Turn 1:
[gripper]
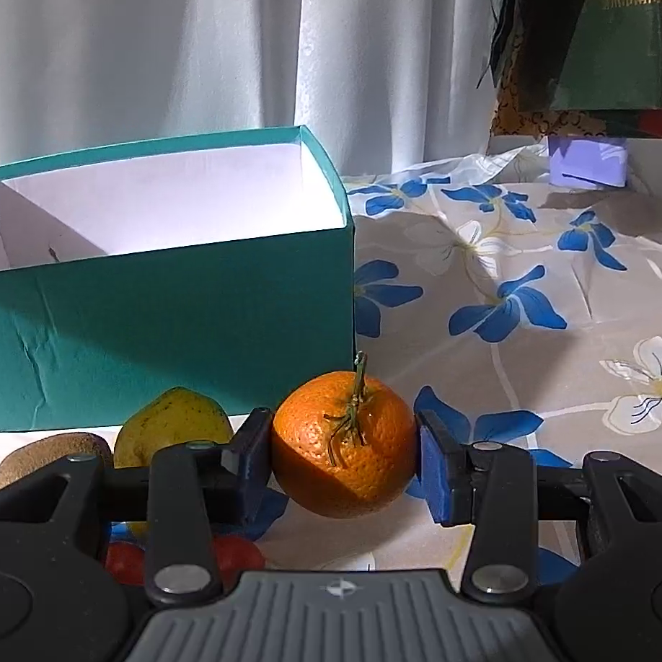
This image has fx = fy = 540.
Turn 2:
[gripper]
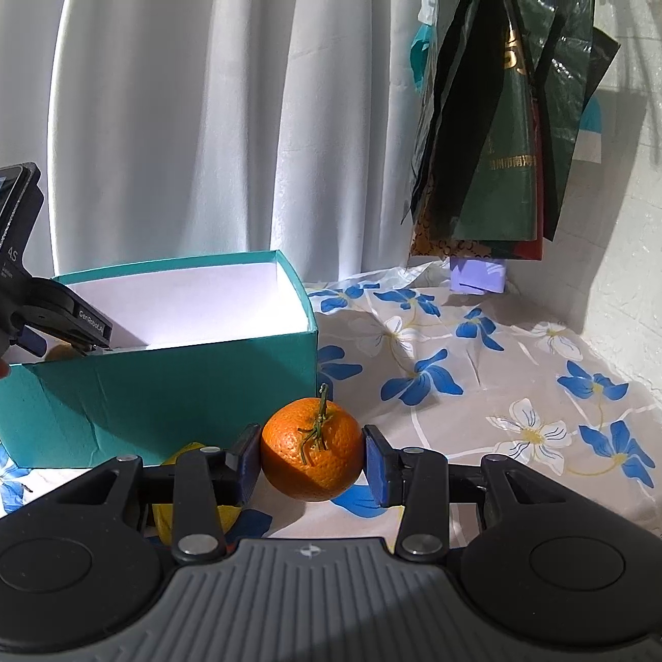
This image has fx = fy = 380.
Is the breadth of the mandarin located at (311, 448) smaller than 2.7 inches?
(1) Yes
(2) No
1
